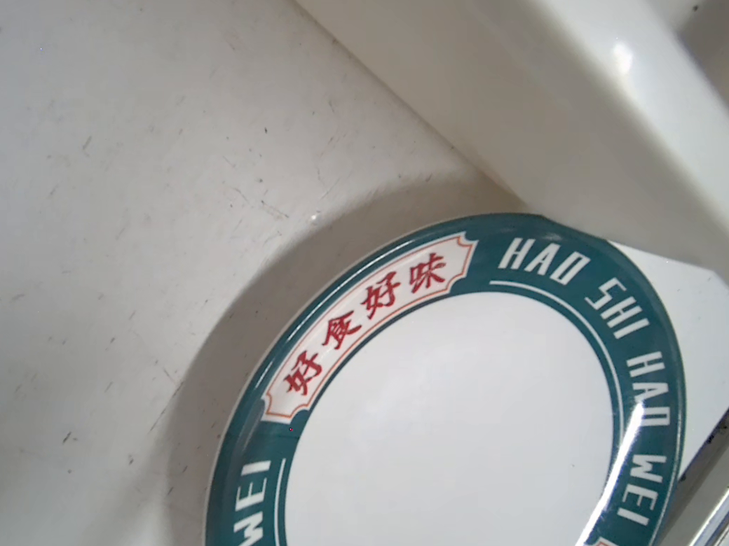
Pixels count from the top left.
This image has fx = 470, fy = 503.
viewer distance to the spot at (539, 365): 0.184 m
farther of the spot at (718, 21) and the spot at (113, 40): the spot at (718, 21)
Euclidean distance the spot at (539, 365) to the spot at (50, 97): 0.174 m
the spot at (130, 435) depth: 0.127 m
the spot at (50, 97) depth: 0.108 m
